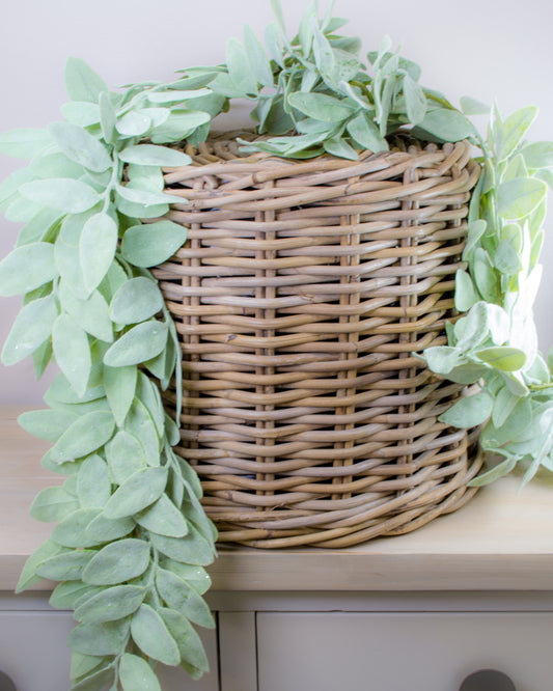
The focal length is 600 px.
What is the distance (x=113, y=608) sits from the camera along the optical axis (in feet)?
1.43

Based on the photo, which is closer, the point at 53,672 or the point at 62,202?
the point at 62,202

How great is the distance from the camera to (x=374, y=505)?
0.50 m

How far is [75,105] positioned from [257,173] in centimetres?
16

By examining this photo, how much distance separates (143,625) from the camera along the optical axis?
434 mm

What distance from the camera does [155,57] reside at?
0.72 metres

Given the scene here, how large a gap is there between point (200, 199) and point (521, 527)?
1.30ft

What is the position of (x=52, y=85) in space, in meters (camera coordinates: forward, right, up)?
(0.74, -0.28, 0.32)

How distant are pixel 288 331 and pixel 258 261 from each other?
6 cm

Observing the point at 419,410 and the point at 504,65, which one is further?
the point at 504,65

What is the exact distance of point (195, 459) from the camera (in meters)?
0.49

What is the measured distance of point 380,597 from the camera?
517 mm

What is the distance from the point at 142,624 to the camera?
44 cm

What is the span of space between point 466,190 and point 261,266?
179 millimetres

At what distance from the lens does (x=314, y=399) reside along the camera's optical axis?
1.53 feet

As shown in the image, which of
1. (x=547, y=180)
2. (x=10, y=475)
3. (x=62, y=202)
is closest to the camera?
(x=62, y=202)

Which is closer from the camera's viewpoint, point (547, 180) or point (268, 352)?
point (268, 352)

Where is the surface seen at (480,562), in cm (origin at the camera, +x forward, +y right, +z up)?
(49, 17, -18)

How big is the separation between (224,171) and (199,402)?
7.0 inches

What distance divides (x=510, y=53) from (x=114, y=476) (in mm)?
650

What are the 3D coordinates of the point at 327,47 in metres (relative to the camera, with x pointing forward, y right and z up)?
(0.47, 0.04, 0.23)

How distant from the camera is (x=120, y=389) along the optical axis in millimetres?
458

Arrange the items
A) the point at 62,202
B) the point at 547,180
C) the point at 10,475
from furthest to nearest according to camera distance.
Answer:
1. the point at 10,475
2. the point at 547,180
3. the point at 62,202
